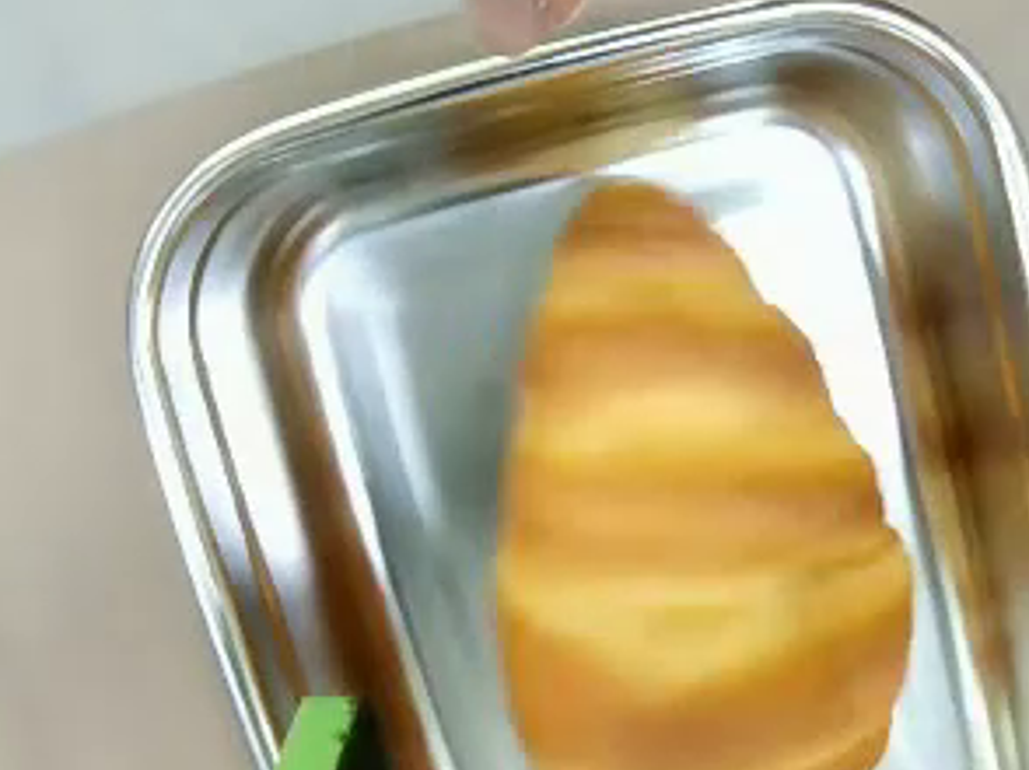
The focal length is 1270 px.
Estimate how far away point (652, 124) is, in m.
0.207
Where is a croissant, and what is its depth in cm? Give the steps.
Location: (701, 568)
Edge pixels: (498, 598), (908, 598)
Apparent size = 908 − 498 = 410 px
True size ≈ 6.0 cm
Depth = focal length × true size / apparent size = 1270 × 6.0 / 410 = 18.6 cm
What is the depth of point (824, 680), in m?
0.180
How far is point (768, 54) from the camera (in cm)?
17.9
